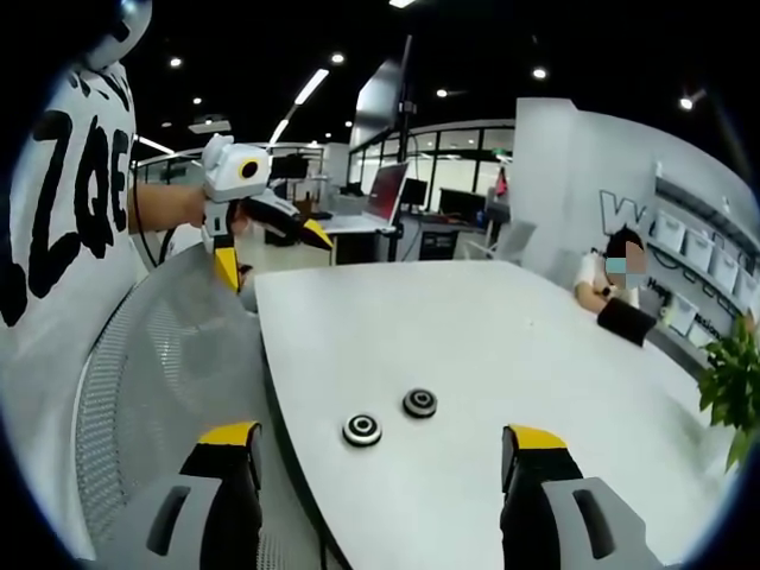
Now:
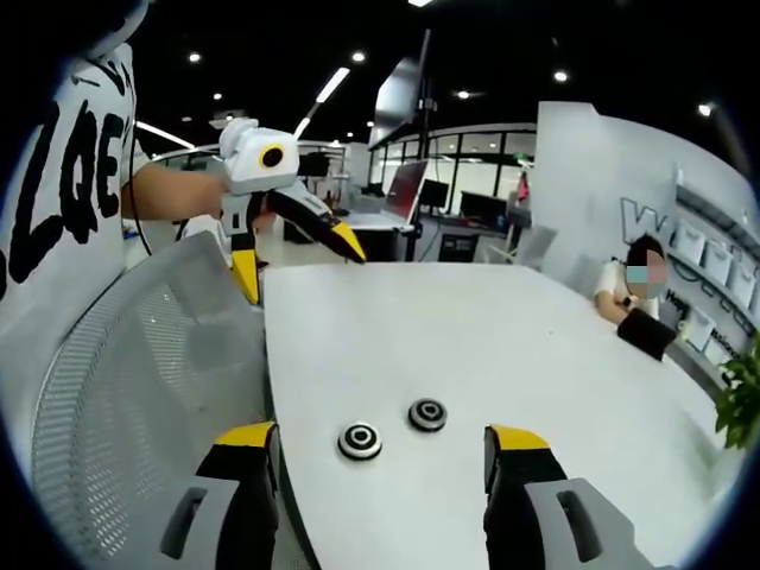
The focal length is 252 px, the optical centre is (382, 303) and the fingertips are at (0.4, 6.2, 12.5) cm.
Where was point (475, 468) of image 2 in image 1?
[471, 453]
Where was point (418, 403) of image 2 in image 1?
[411, 392]
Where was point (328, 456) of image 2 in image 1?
[334, 444]
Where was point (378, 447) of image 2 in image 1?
[378, 434]
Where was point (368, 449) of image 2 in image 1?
[369, 436]
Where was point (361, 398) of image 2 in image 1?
[358, 391]
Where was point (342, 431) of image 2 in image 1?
[346, 421]
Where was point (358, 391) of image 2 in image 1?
[355, 385]
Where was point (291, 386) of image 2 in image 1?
[293, 384]
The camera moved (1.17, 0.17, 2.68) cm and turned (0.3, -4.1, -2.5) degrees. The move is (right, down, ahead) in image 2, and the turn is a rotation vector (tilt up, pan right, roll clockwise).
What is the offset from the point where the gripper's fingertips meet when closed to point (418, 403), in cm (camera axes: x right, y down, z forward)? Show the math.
Match in image 1: (411, 392)
Lens distortion: small
With the camera's turn undone = (411, 392) rotated by (-0.3, 4.1, 2.5) degrees = (426, 396)
Shift in x = 426 - 418 = 8 px, too small to triangulate
Estimated depth ~ 27.1 cm
Right of the camera ~ 4.2 cm
Down from the camera ~ 11.5 cm
Offset = (right, down, depth) - fingertips = (4.2, 11.5, 27.1) - (0.4, 6.2, 12.5) = (3.8, 5.3, 14.6) cm
Between the fingers? no
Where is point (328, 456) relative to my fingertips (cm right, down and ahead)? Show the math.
Match in image 1: (334, 444)
Lens distortion: large, but it has little effect on this depth
With the camera's turn undone = (334, 444) rotated by (-0.3, 4.1, 2.5) degrees = (346, 442)
Shift in x = 346 - 328 = 18 px
Pixels from centre = 346 - 382 = -36 px
Depth = (focal length * move right - pixels from centre * move ahead) / shift = (252 * 1.17 - (-36) * 2.68) / 18 = (294.84 - (-96.48)) / 18 = 391.32 / 18 = 21.7 cm
Right of the camera ~ -5.5 cm
Down from the camera ~ 15.5 cm
Offset = (right, down, depth) - fingertips = (-5.5, 15.5, 21.7) - (0.4, 6.2, 12.5) = (-5.9, 9.3, 9.2) cm
Between the fingers? no
